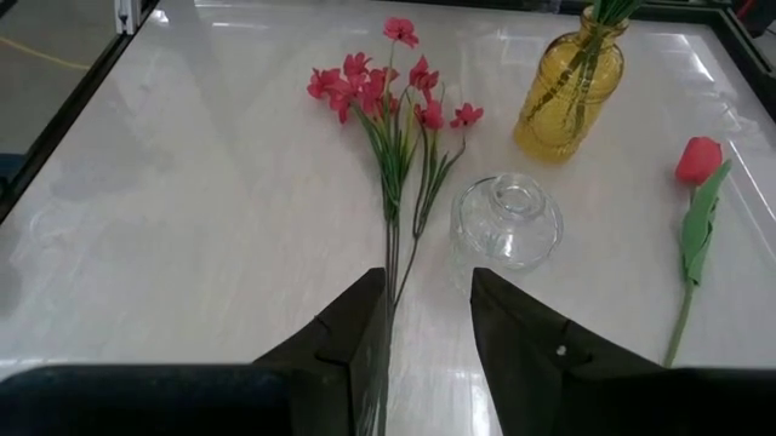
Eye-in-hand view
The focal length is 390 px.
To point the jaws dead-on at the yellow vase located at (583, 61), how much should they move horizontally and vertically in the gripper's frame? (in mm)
Right 134 mm, then up 65 mm.
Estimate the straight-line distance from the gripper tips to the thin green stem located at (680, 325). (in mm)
279 mm.
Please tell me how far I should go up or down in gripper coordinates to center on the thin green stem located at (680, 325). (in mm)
Down 119 mm.
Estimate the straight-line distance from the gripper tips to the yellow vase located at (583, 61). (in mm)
264 mm.
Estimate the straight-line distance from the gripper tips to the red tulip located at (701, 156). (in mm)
365 mm.
